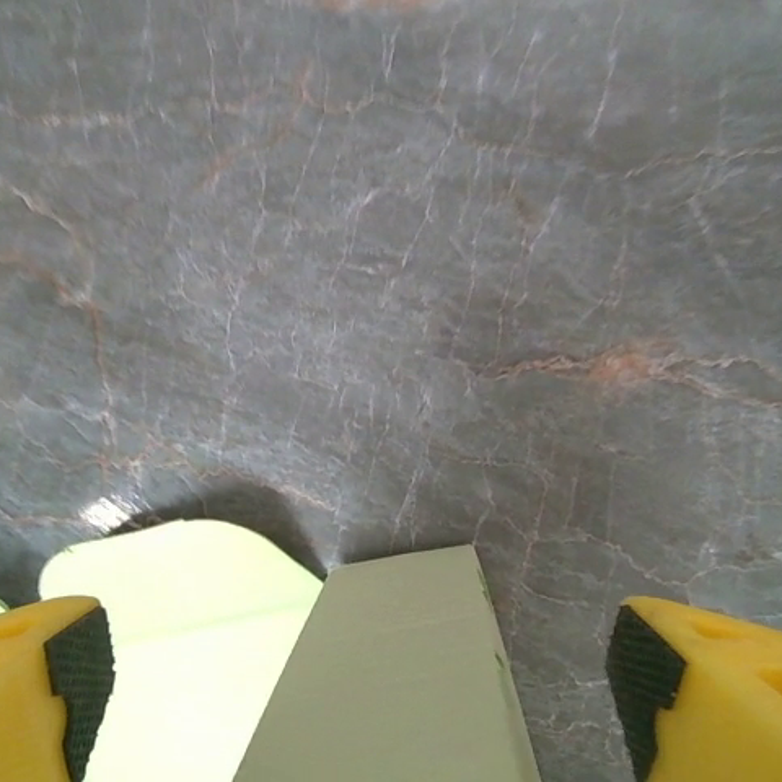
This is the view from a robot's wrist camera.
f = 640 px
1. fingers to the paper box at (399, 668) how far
2.3 centimeters
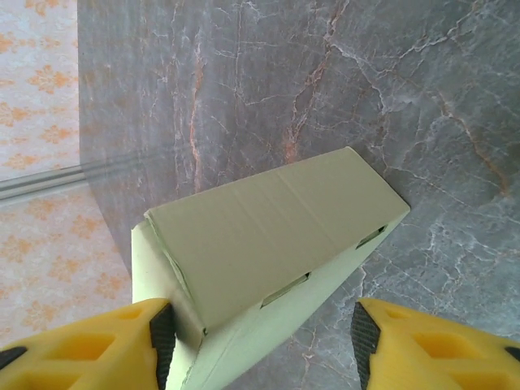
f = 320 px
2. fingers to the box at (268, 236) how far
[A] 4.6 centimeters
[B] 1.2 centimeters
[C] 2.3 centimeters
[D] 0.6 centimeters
C
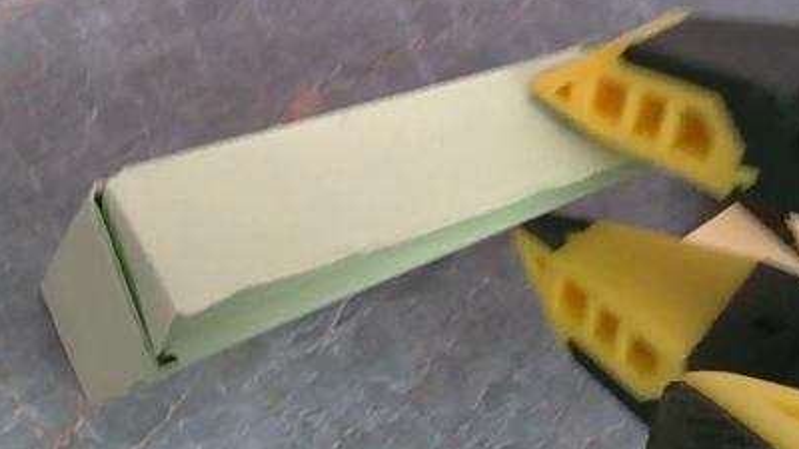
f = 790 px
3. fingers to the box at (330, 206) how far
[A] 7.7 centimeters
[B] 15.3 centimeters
A
